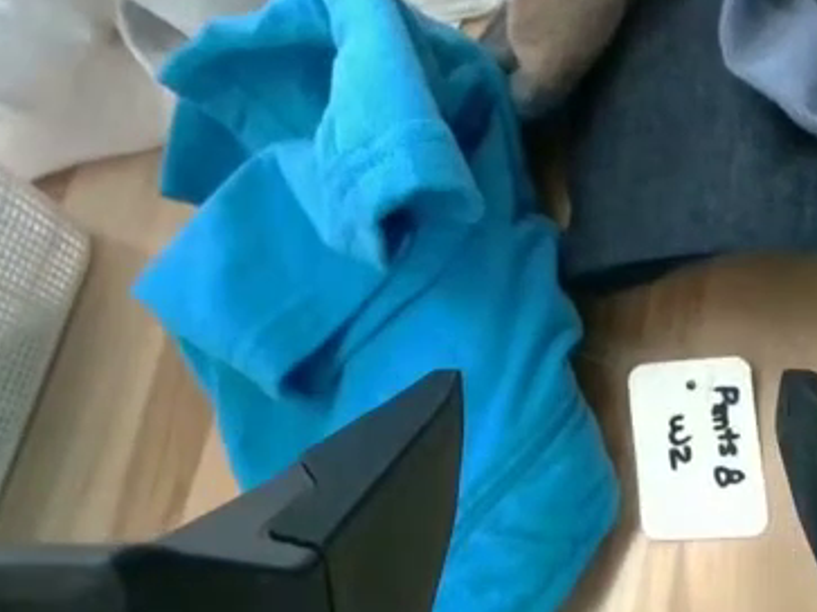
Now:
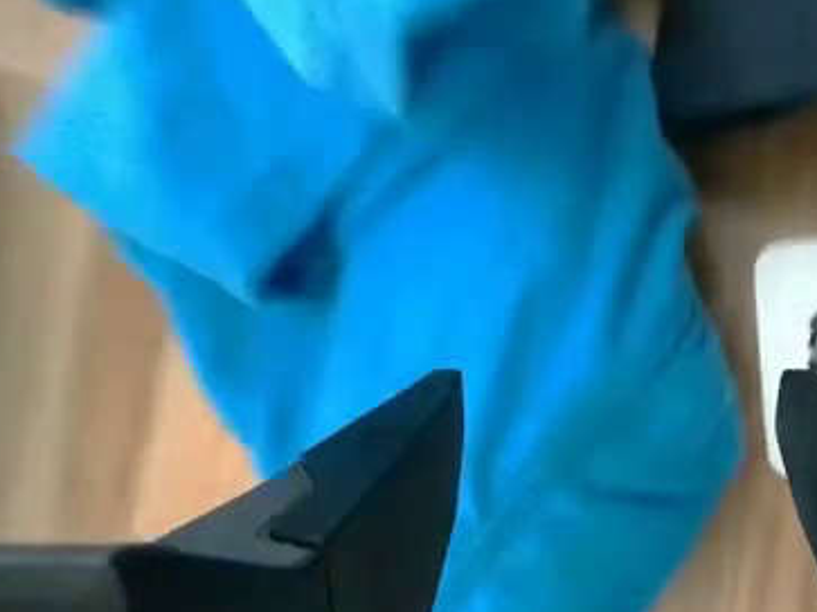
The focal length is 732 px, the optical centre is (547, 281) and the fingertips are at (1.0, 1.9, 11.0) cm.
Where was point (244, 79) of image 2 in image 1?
[290, 245]
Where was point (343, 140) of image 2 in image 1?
[348, 287]
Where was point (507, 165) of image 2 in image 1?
[453, 304]
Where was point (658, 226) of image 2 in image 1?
[548, 345]
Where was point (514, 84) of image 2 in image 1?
[463, 253]
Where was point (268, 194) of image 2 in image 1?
[296, 322]
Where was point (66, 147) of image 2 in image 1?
[163, 288]
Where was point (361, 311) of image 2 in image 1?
[351, 406]
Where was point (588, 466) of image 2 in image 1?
[497, 511]
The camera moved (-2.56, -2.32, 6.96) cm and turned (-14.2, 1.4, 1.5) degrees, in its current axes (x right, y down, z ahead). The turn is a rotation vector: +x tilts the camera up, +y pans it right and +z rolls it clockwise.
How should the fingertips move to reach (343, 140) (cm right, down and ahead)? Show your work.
In image 1: (348, 287)
Lens distortion: small
Corrected for the turn = (348, 287) rotated by (14.2, -1.4, -1.5) degrees = (320, 107)
Disparity in y = 107 - 140 = -33 px
Pixels from centre = 107 - 281 = -174 px
Depth = (focal length · move down - pixels from centre · move ahead) / disparity = (732 · (-2.32) - (-174) · 6.96) / (-33) = (-1698.24 - (-1211.04)) / (-33) = -487.2 / (-33) = 14.8 cm
Right of the camera = (x - centre x) · depth / focal length = (343 - 547) · 14.8 / 732 = -4.1 cm
Down from the camera = (y - centre y) · depth / focal length = (140 - 281) · 14.8 / 732 = -2.9 cm
Offset = (right, down, depth) - fingertips = (-4.1, -2.9, 14.8) - (1.0, 1.9, 11.0) = (-5.1, -4.8, 3.8) cm
Is that point where the fingertips would close? no
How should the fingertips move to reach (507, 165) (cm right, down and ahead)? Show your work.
In image 1: (453, 304)
Lens distortion: small
Corrected for the turn = (453, 304) rotated by (14.2, -1.4, -1.5) degrees = (431, 123)
Disparity in x = 431 - 507 = -76 px
Pixels from centre = 431 - 547 = -116 px
Depth = (focal length · move right - pixels from centre · move ahead) / disparity = (732 · (-2.56) - (-116) · 6.96) / (-76) = (-1873.92 - (-807.36)) / (-76) = -1066.56 / (-76) = 14.0 cm
Right of the camera = (x - centre x) · depth / focal length = (507 - 547) · 14.0 / 732 = -0.8 cm
Down from the camera = (y - centre y) · depth / focal length = (165 - 281) · 14.0 / 732 = -2.2 cm
Offset = (right, down, depth) - fingertips = (-0.8, -2.2, 14.0) - (1.0, 1.9, 11.0) = (-1.8, -4.1, 3.0) cm
Is that point where the fingertips would close? no
